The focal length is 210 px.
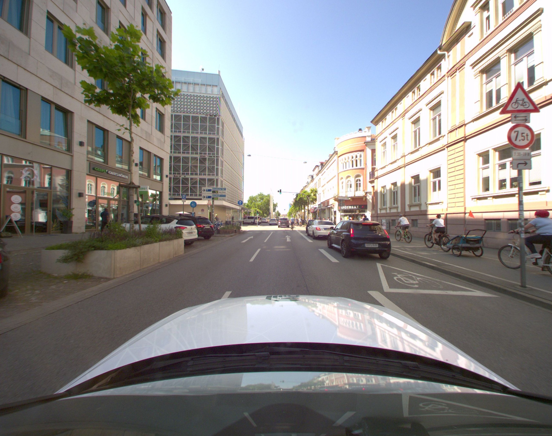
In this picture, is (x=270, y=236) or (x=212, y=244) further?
(x=270, y=236)

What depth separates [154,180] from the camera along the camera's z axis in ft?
70.9

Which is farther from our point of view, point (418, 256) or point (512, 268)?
point (418, 256)

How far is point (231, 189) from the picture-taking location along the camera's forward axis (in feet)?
170

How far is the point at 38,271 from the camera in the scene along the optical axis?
5.54 meters

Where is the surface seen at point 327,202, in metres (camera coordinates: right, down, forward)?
(10.80, -3.16, 47.00)

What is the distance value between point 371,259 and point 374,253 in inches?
10.9

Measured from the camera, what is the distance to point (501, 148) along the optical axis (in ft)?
32.3

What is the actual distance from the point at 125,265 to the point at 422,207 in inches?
692

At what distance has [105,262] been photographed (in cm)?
546

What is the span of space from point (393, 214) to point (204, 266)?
58.3 feet

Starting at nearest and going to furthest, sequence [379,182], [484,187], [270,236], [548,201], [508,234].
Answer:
1. [548,201]
2. [508,234]
3. [484,187]
4. [270,236]
5. [379,182]

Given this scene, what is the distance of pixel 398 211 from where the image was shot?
59.5ft

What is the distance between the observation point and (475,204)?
11.0 m

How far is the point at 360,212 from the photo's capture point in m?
34.8

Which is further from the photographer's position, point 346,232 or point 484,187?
point 484,187

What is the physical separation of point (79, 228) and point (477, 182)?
23757 millimetres

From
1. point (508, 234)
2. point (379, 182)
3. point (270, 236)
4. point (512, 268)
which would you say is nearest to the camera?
point (512, 268)

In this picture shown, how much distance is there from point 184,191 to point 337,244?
39.0 m

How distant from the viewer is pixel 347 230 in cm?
823

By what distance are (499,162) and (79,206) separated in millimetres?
23916

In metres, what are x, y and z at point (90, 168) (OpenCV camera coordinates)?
(-13.12, -3.26, 14.28)

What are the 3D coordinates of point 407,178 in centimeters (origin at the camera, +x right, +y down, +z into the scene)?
(1044, -310, 1690)
